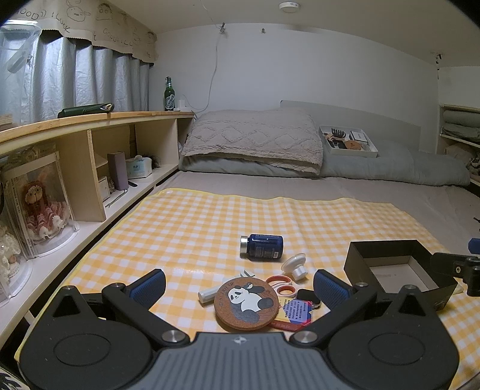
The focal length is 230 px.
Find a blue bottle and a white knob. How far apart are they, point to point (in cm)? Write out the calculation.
Blue bottle: pixel (262, 247), depth ≈ 47.1 cm
White knob: pixel (295, 267), depth ≈ 41.4 cm
Gap in the image plane ≈ 6.9 cm
Depth gap = 47.1 - 41.4 = 5.7 cm
Distance = √(gap in the image plane² + depth gap²) = √(6.9² + 5.7²) = 8.9 cm
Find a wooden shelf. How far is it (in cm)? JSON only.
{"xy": [90, 168], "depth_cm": 46.1}
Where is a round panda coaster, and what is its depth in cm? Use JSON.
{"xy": [247, 303], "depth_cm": 31.5}
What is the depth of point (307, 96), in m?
1.262
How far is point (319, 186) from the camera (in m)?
1.006
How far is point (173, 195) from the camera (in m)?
0.765
